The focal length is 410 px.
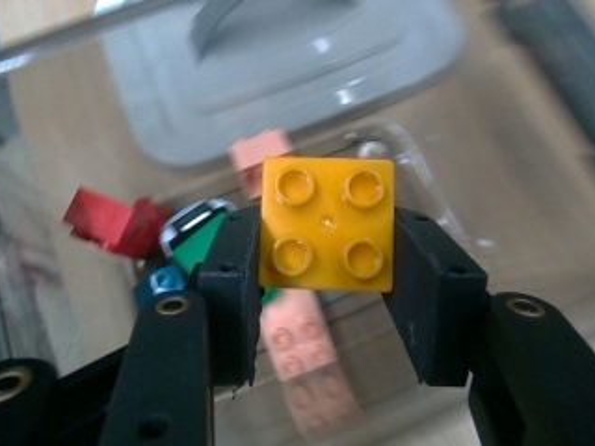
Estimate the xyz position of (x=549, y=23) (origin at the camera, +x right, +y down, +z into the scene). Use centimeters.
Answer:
(9.8, -7.8, 15.9)

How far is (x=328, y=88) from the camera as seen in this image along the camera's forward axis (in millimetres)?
278

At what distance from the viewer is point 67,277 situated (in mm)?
244

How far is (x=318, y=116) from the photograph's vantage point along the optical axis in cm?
27.2

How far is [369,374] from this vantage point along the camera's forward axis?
232 mm

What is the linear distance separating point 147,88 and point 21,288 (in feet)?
0.503

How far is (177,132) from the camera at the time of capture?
267 millimetres

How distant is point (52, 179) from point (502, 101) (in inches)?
12.24

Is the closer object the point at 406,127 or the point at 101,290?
the point at 101,290

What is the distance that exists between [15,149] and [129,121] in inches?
3.12

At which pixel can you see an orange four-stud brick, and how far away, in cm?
[328,223], 10.2 cm

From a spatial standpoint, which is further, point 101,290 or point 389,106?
point 389,106

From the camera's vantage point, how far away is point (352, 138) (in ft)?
0.891

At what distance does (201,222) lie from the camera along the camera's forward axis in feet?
0.646

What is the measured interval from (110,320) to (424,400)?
18.8cm

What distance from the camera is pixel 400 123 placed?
0.277 m

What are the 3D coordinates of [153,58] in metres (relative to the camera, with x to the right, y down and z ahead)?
(-0.102, -0.117, 0.282)

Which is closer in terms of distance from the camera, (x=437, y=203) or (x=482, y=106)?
(x=437, y=203)
